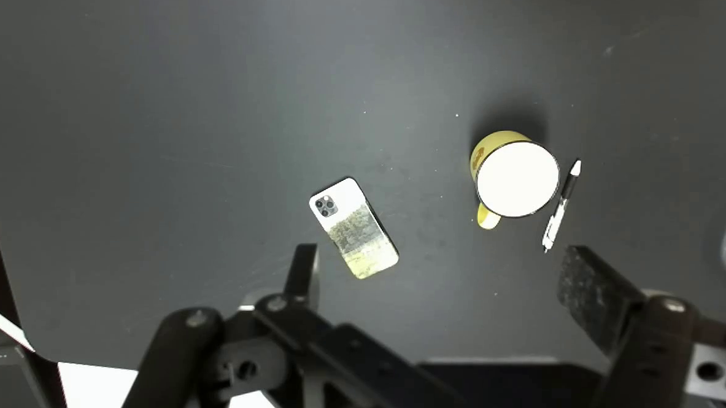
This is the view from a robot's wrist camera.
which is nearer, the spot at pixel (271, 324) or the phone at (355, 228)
the spot at pixel (271, 324)
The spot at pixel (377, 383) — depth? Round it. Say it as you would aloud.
eight centimetres
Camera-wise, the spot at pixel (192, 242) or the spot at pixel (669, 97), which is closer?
the spot at pixel (669, 97)
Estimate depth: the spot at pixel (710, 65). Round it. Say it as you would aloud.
fifty-six centimetres
